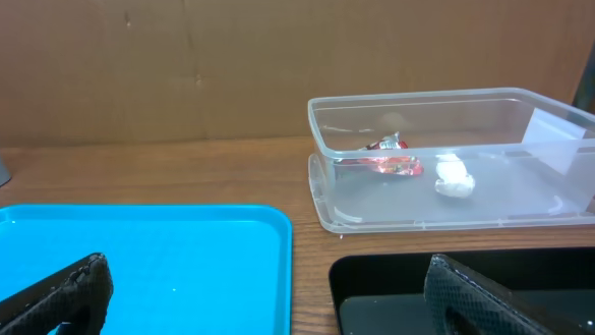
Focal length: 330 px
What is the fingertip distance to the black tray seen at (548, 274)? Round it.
13 inches
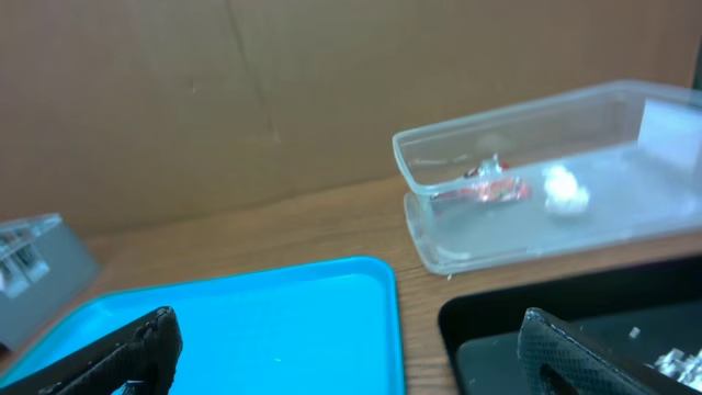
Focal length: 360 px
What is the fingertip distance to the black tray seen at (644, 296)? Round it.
12 inches
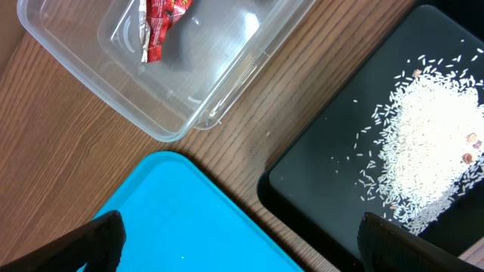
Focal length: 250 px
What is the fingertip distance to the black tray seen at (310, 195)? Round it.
8 inches
